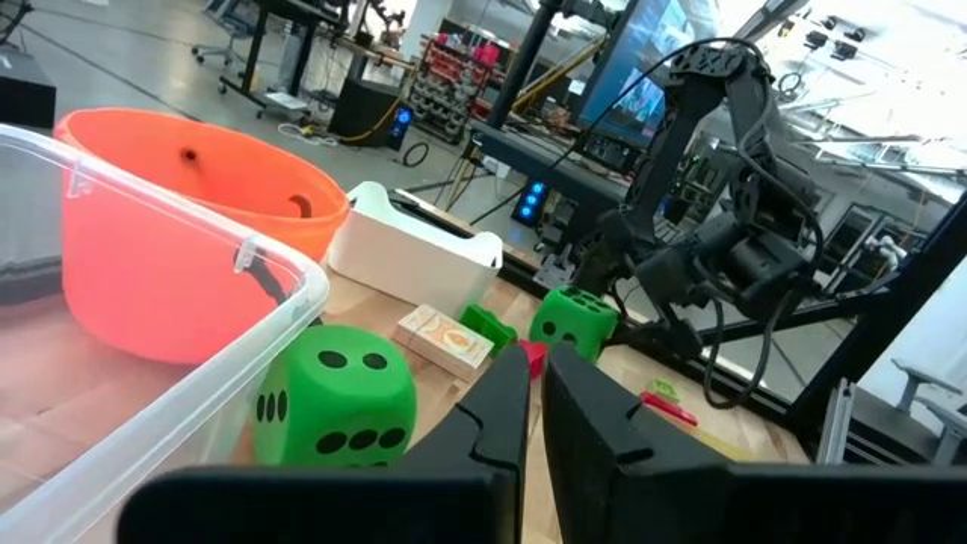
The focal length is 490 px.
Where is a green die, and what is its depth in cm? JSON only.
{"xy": [576, 319], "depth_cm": 56.2}
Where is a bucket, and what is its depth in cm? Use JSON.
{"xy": [159, 295], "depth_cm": 28.0}
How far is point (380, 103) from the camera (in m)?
4.742
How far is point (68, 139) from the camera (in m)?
0.273
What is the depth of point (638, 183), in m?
0.690
